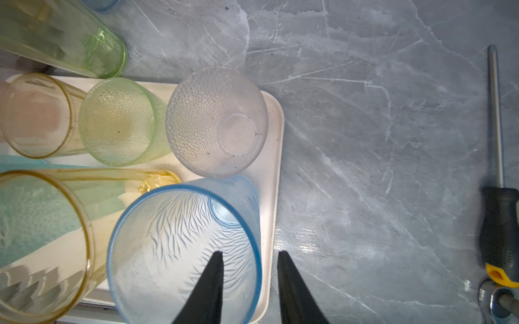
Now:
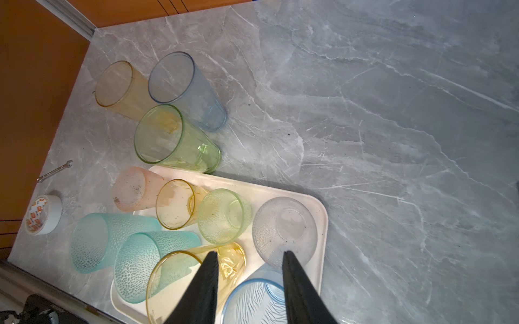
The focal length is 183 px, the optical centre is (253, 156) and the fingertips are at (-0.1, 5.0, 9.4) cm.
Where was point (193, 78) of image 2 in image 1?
out of view
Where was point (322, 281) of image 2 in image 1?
[279, 193]
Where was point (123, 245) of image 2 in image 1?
out of view
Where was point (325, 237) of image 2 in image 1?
[280, 142]
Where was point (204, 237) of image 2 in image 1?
[99, 160]
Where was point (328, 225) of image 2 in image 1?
[284, 127]
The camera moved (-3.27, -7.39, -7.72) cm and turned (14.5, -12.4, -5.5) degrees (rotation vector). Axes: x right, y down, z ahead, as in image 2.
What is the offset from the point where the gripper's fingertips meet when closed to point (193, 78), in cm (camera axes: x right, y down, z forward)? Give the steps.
In image 1: out of view, so can't triangulate
Depth ≈ 26.1 cm
Right of the camera ≈ -8.6 cm
Down from the camera ≈ -10.6 cm
Offset = (right, down, depth) - fingertips = (-8.6, -10.6, 26.1) - (-0.1, 5.0, 9.4) = (-8.5, -15.6, 16.7) cm
Would closing now pinch that exact spot? no
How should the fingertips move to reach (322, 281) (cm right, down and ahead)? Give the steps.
In image 1: (279, 193)
Lens distortion: small, but non-square pixels can throw off triangulation
Depth ≈ 27.7 cm
Right of the camera ≈ 10.6 cm
Down from the camera ≈ 17.8 cm
Offset = (right, down, depth) - fingertips = (10.6, 17.8, 27.7) - (-0.1, 5.0, 9.4) = (10.7, 12.8, 18.3) cm
Would closing now pinch that exact spot? no
